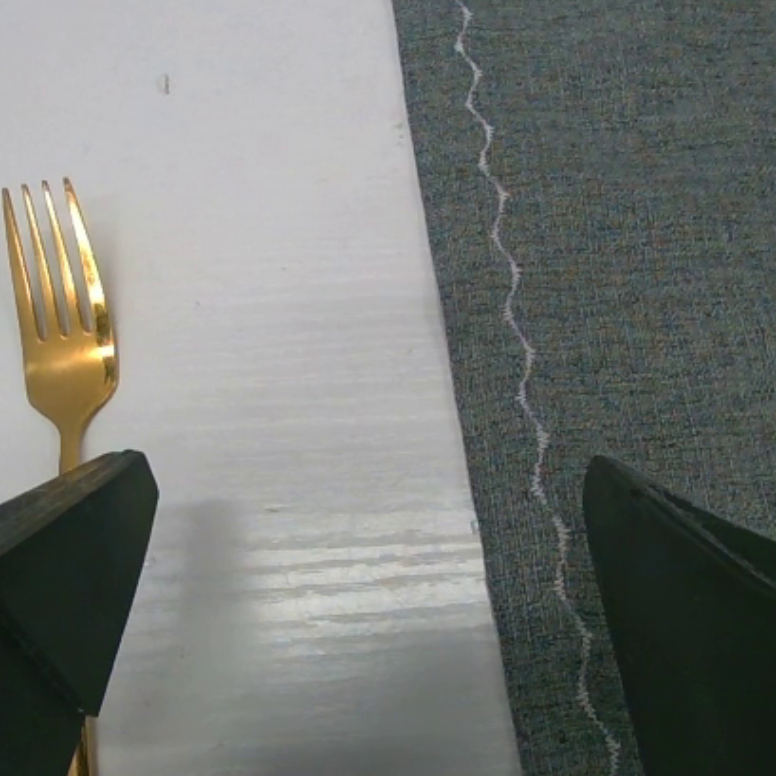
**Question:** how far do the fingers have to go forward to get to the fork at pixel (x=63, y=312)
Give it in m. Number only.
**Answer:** 0.054

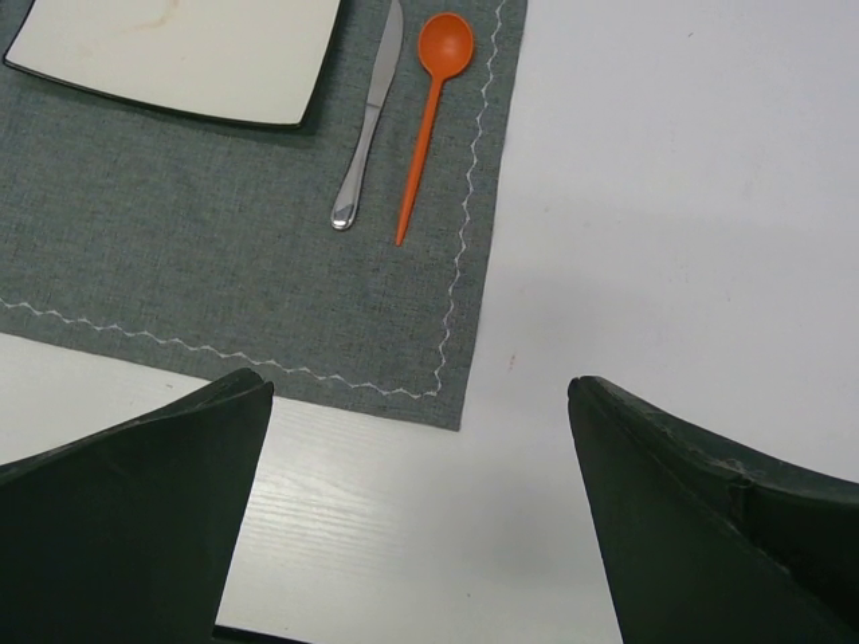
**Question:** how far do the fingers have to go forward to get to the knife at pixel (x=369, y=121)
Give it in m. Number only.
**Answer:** 0.280

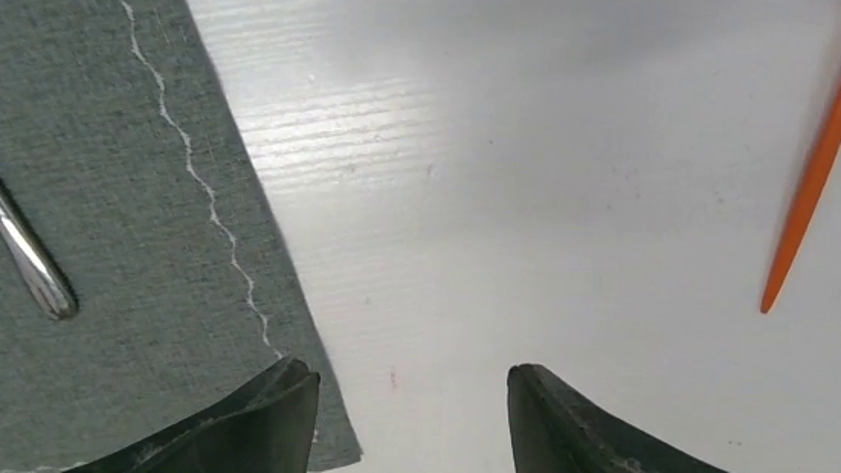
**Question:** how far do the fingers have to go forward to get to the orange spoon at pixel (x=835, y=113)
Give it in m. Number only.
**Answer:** 0.109

